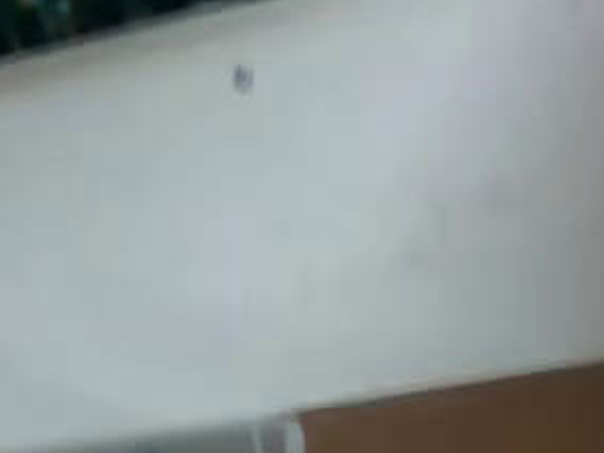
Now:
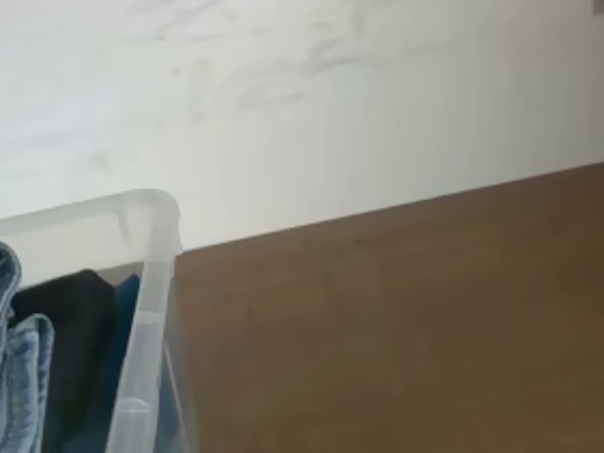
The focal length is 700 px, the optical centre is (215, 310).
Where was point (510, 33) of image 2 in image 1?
[575, 243]
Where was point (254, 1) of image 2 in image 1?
[354, 214]
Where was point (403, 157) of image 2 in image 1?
[478, 339]
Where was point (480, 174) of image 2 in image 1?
[548, 355]
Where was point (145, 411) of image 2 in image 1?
out of view
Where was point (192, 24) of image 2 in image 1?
[300, 231]
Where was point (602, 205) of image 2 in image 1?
out of view
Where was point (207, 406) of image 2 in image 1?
out of view
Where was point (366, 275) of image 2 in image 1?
out of view
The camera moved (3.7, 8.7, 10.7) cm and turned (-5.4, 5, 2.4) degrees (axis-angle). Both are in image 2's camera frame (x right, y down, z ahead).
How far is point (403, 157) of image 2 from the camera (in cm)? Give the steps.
Match in image 1: (478, 339)
Lens distortion: small
Without the rotation = (478, 339) rotated by (5.4, -5, -2.4) degrees = (410, 264)
Shift in y = 264 - 157 = 107 px
Pixels from centre = 264 - 310 = -46 px
Depth = (focal length * move down - pixels from centre * move ahead) / shift = (700 * 8.7 - (-46) * 10.7) / 107 = (6090 - (-492.2)) / 107 = 6582.2 / 107 = 61.5 cm
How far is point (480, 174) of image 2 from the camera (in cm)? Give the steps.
Match in image 1: (548, 355)
Lens distortion: small
Without the rotation = (548, 355) rotated by (5.4, -5, -2.4) degrees = (476, 276)
Shift in y = 276 - 174 = 102 px
Pixels from centre = 276 - 310 = -34 px
Depth = (focal length * move down - pixels from centre * move ahead) / shift = (700 * 8.7 - (-34) * 10.7) / 102 = (6090 - (-363.8)) / 102 = 6453.8 / 102 = 63.3 cm
